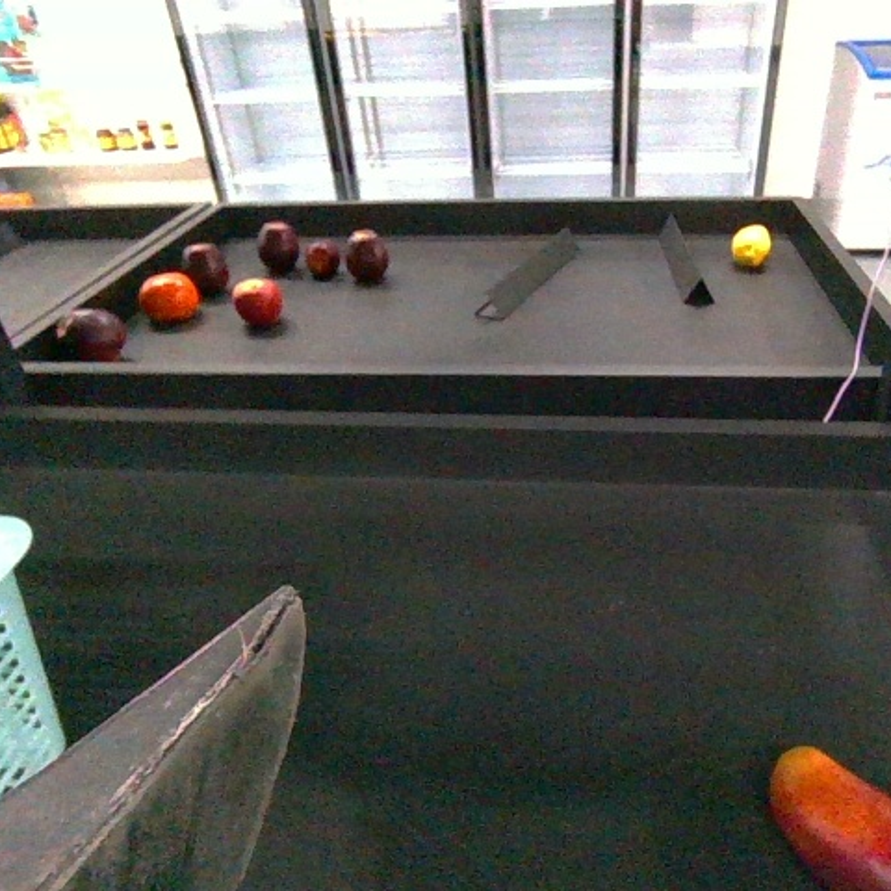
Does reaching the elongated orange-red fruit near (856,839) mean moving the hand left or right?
right
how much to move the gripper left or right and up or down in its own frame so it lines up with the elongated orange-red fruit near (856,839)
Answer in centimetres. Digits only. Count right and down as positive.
17.8, 35.1
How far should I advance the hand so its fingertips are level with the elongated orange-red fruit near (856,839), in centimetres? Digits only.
19.0
